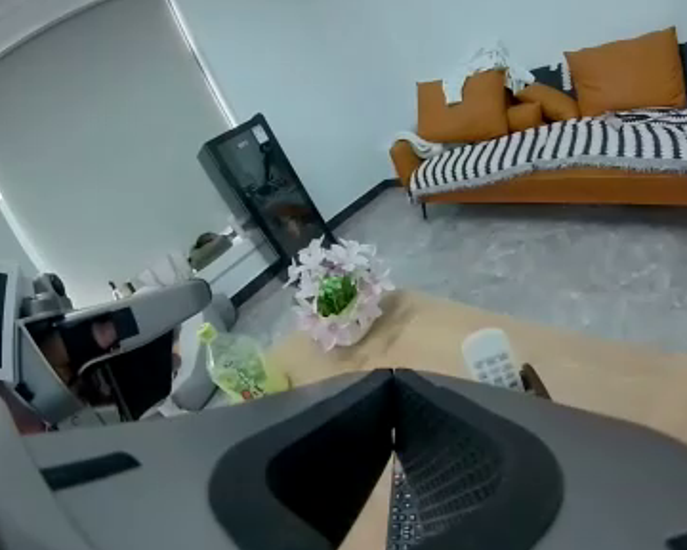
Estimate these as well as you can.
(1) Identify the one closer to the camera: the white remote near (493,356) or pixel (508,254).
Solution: The white remote near (493,356)
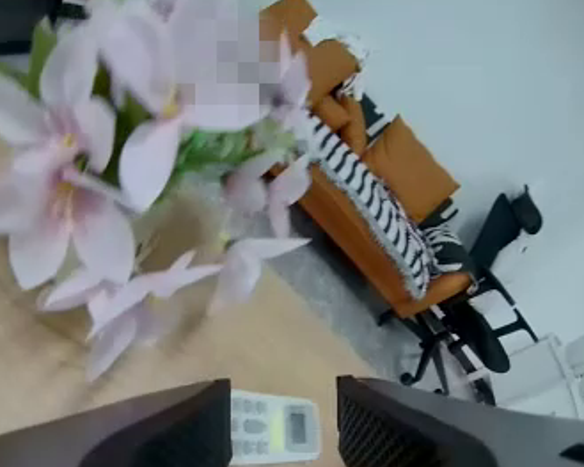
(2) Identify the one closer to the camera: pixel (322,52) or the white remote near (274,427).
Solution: The white remote near (274,427)
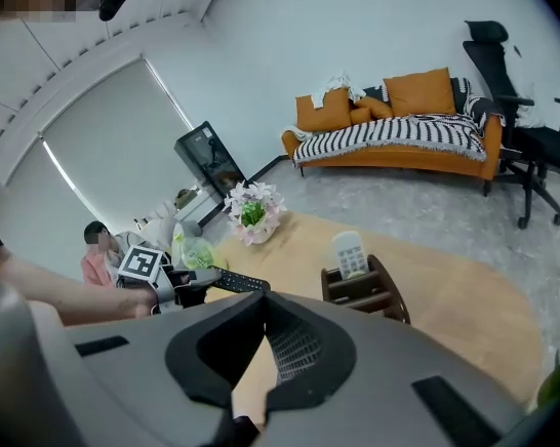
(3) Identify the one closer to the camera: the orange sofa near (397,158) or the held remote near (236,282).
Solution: The held remote
